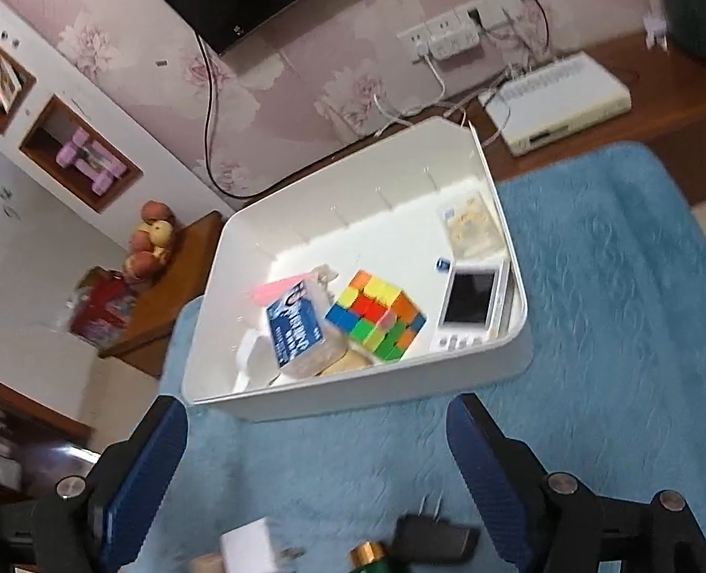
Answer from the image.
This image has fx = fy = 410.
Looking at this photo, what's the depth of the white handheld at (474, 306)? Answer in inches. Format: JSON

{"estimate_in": 13}

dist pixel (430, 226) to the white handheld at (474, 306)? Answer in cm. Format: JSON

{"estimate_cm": 13}

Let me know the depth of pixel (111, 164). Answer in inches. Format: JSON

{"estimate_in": 43}

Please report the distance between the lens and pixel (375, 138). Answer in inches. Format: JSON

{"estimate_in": 44}

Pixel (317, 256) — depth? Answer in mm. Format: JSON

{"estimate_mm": 495}

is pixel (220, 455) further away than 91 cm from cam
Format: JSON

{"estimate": false}

